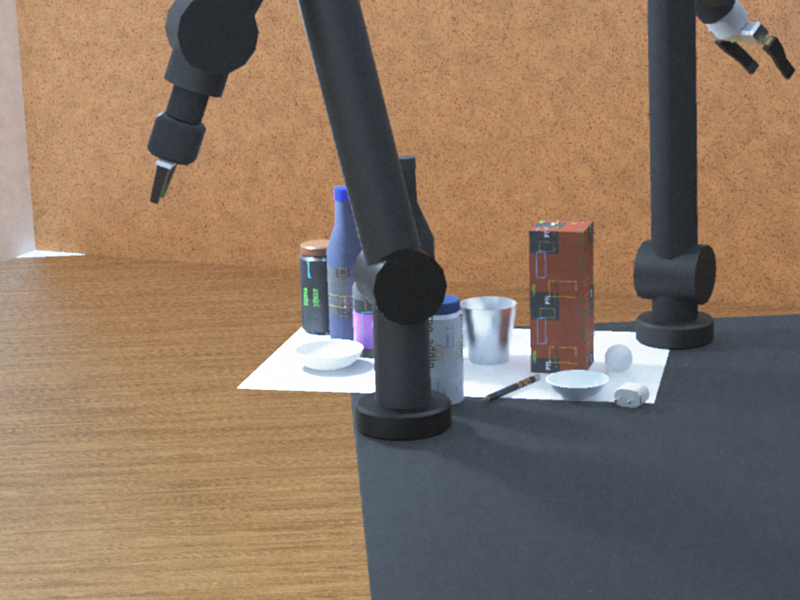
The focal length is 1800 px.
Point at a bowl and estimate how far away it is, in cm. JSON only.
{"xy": [327, 353], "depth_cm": 261.2}
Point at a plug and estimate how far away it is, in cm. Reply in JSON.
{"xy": [631, 395], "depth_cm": 233.8}
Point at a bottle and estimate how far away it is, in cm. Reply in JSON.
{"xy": [342, 267], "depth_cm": 266.9}
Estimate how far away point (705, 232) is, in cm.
601.2
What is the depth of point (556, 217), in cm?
622.3
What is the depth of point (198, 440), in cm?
475.7
